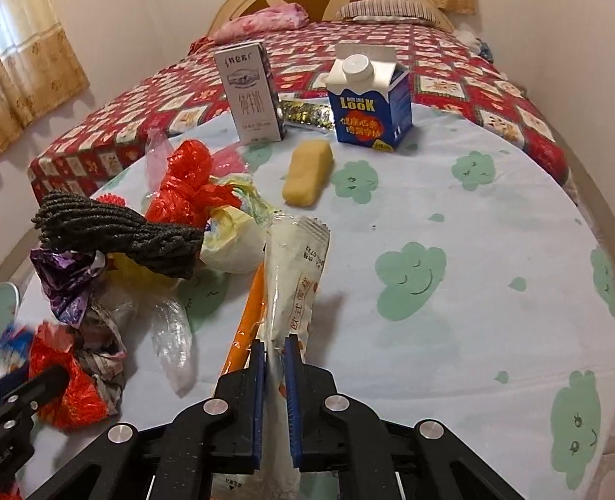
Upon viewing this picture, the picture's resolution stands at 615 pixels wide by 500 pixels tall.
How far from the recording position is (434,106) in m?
0.405

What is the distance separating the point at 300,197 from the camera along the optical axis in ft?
0.850

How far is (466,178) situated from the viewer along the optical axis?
0.256 meters

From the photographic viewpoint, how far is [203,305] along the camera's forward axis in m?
0.204

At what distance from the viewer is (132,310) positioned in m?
0.183

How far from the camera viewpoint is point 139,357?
17.7cm

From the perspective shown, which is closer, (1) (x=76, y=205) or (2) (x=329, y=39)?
(1) (x=76, y=205)

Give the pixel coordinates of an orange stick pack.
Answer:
[245,320]

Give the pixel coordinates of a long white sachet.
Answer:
[293, 281]

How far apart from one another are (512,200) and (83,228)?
33.0 cm

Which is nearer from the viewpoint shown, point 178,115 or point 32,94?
point 178,115

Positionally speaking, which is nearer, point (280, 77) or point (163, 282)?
point (163, 282)

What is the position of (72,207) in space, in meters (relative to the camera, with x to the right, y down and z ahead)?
(-0.151, -0.031, 0.157)

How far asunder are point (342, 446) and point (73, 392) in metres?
0.164

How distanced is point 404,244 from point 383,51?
19.9 centimetres

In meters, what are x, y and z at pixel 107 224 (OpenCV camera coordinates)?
(-0.125, -0.018, 0.164)

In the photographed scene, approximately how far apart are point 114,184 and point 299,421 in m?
0.412

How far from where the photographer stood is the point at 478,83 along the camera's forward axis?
0.492 metres

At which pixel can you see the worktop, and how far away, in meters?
(473, 201), 0.235 meters

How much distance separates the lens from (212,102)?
1.833 feet
